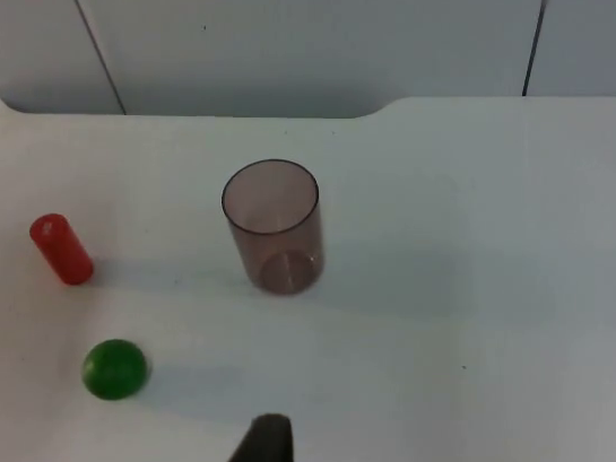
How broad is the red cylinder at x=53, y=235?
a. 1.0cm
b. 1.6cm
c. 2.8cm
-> c
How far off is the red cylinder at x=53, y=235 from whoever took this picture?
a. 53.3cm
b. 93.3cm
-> a
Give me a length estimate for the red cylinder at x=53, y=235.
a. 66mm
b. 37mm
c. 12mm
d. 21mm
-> a
